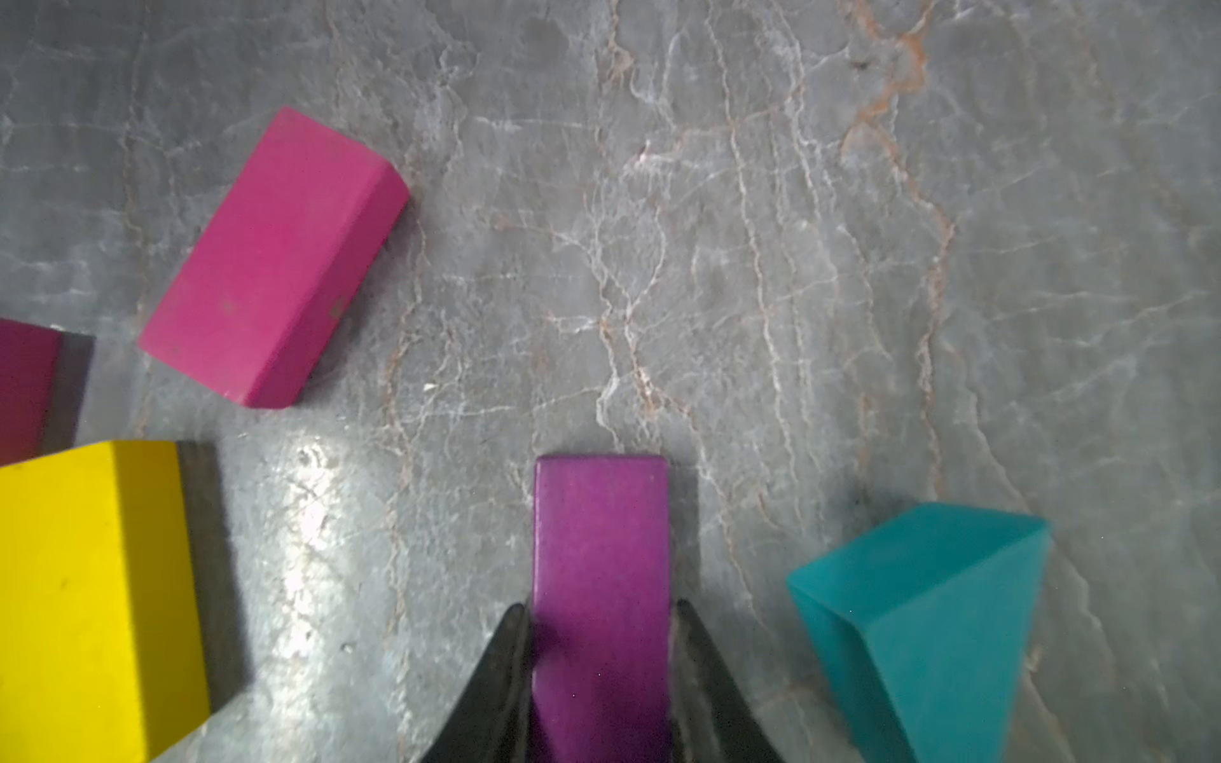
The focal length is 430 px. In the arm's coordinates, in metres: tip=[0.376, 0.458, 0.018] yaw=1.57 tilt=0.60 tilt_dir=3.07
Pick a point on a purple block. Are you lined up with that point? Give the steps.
Purple block: at (600, 521)
Going straight down, the gripper lands at: (600, 623)
Error right in the image ≈ -0.001 m
Error up in the image ≈ 0.022 m
Image right, in the arm's axes = (cos(yaw), sin(yaw)) = (cos(1.57), sin(1.57)) = (0.001, 1.000)
Image up, in the arm's axes = (-sin(yaw), cos(yaw)) = (-1.000, 0.001)
Move = error right * image right + error up * image up = -0.001 * (0.001, 1.000) + 0.022 * (-1.000, 0.001) = (-0.022, -0.001) m
Goal = tip + move = (0.376, 0.458) + (-0.022, -0.001) = (0.354, 0.457) m
Distance to move = sqrt((-0.022)^2 + (-0.001)^2) = 0.022 m
Lined up (within 0.02 m)? 0.022 >= 0.02, so no
